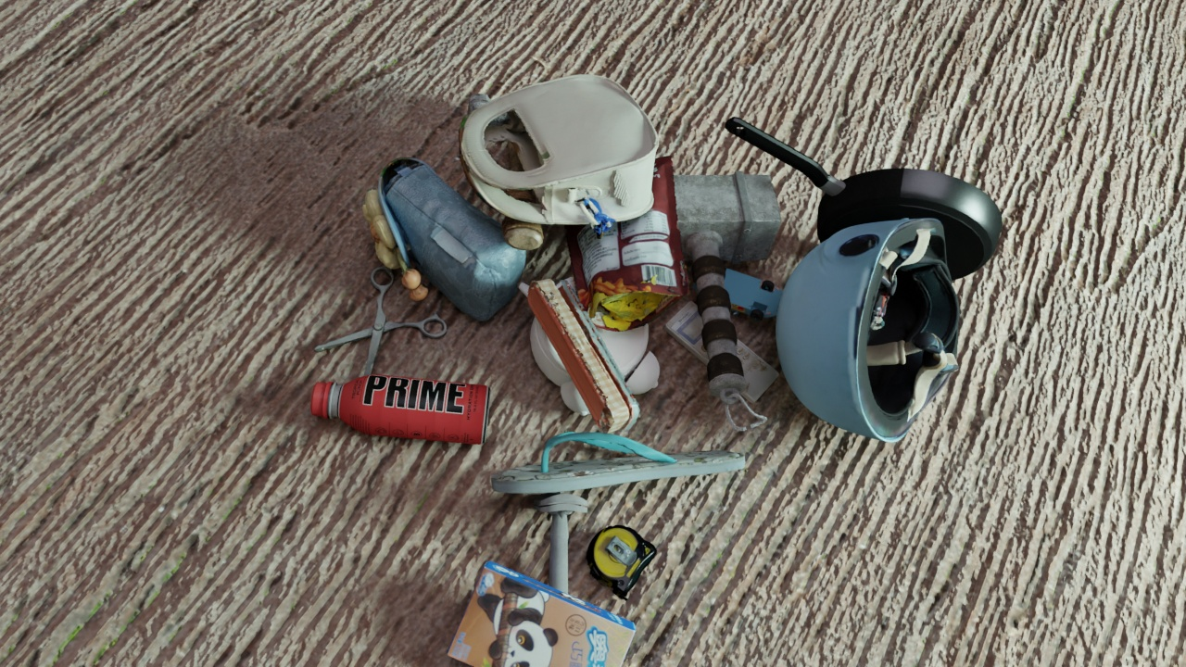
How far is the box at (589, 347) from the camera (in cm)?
84.5
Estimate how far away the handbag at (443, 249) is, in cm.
93.6
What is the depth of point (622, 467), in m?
0.835
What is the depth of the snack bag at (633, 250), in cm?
91.7
